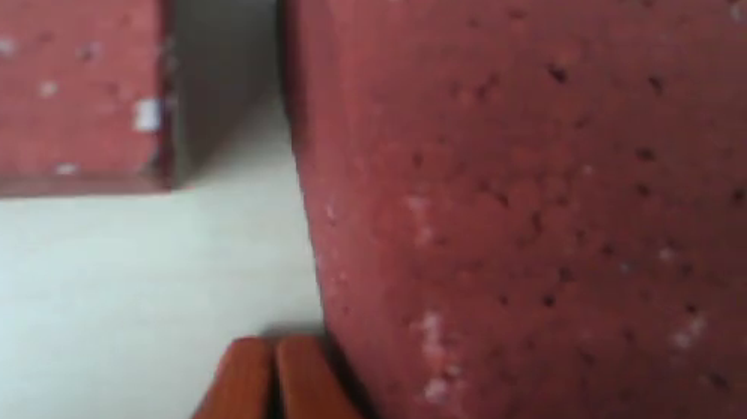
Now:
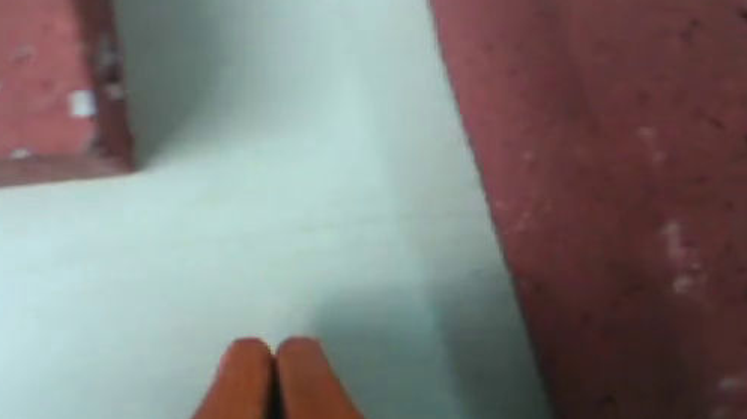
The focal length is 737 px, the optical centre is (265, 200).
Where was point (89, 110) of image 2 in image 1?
[154, 123]
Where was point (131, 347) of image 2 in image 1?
[152, 386]
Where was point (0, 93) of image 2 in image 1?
[55, 96]
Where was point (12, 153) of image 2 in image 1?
[57, 169]
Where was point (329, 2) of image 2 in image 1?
hidden
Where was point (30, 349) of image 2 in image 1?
[40, 380]
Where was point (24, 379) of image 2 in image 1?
[30, 414]
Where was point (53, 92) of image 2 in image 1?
[117, 99]
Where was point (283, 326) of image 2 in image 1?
hidden
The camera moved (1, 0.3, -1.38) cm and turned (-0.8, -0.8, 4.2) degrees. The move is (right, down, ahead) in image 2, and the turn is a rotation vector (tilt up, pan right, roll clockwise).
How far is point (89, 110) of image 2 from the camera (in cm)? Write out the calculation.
Match in image 1: (154, 123)
Lens distortion: small
Without the rotation = (154, 123) rotated by (0.8, 0.8, -4.2) degrees = (159, 121)
Shift in x = 159 - 89 = 70 px
Pixels from centre = 159 - 265 = -106 px
Depth = (focal length * move right - pixels from centre * move ahead) / shift = (737 * 1 - (-106) * (-1.38)) / 70 = (737 - 146.28) / 70 = 590.72 / 70 = 8.4 cm
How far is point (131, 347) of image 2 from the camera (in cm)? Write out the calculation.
Match in image 1: (152, 386)
Lens distortion: small
Without the rotation = (152, 386) rotated by (0.8, 0.8, -4.2) degrees = (176, 382)
Shift in x = 176 - 131 = 45 px
Pixels from centre = 176 - 265 = -89 px
Depth = (focal length * move right - pixels from centre * move ahead) / shift = (737 * 1 - (-89) * (-1.38)) / 45 = (737 - 122.82) / 45 = 614.18 / 45 = 13.6 cm
